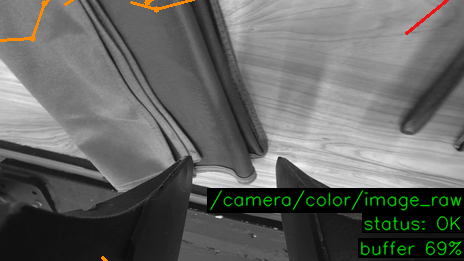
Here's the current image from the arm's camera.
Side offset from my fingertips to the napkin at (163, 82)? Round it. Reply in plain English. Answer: Maybe 2 inches to the left.
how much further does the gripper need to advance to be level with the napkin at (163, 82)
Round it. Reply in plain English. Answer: I'd say 2 inches.
